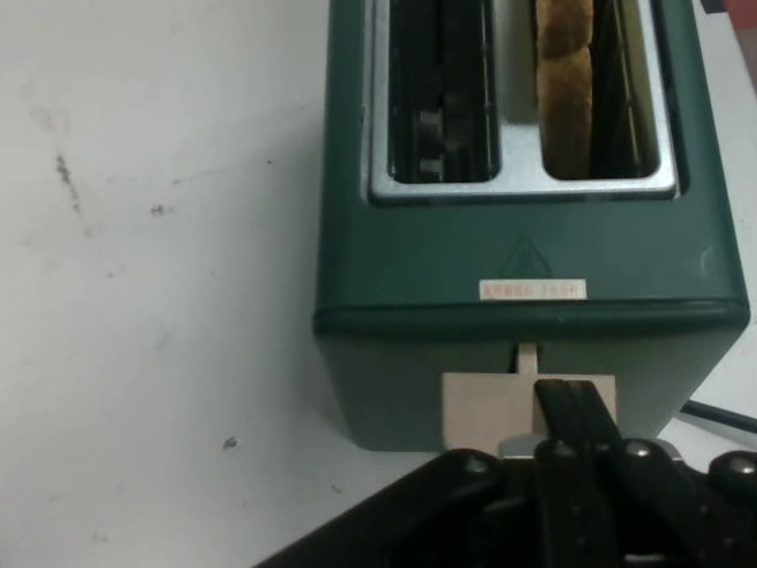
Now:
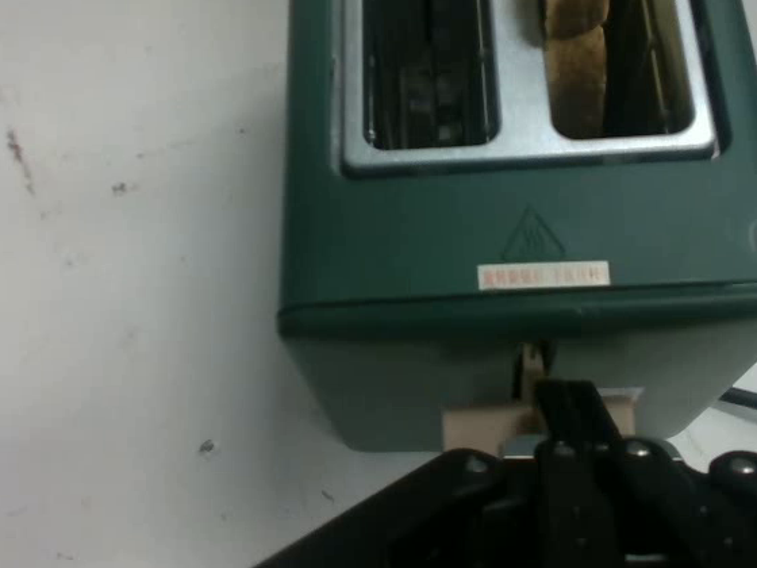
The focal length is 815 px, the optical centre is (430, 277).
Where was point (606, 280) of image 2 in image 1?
[583, 295]
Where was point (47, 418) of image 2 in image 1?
[87, 413]
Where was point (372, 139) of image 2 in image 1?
[393, 174]
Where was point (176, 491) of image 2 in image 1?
[201, 481]
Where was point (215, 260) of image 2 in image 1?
[241, 276]
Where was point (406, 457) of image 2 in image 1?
[408, 457]
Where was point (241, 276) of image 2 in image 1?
[264, 292]
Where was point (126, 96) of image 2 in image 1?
[164, 128]
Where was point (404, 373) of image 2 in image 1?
[414, 371]
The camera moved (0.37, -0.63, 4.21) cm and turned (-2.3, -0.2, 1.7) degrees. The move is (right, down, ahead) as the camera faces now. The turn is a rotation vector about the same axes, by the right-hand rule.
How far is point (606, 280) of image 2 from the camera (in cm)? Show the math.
Same point in image 1: (583, 295)
Lens distortion: small
Corrected for the turn = (583, 295) rotated by (2.3, 0.2, -1.7) degrees = (586, 258)
Disparity in y = 258 - 280 = -22 px
Pixels from centre = 258 - 277 = -19 px
Depth = (focal length * move down - pixels from centre * move ahead) / disparity = (815 * (-0.63) - (-19) * 4.21) / (-22) = (-513.45 - (-79.99)) / (-22) = -433.46 / (-22) = 19.7 cm
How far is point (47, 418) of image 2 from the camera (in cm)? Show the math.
Same point in image 1: (87, 413)
Lens distortion: small
Corrected for the turn = (87, 413) rotated by (2.3, 0.2, -1.7) degrees = (96, 389)
Disparity in x = 96 - 47 = 49 px
Pixels from centre = 96 - 430 = -334 px
Depth = (focal length * move right - pixels from centre * move ahead) / disparity = (815 * 0.37 - (-334) * 4.21) / 49 = (301.55 - (-1406.14)) / 49 = 1707.69 / 49 = 34.9 cm
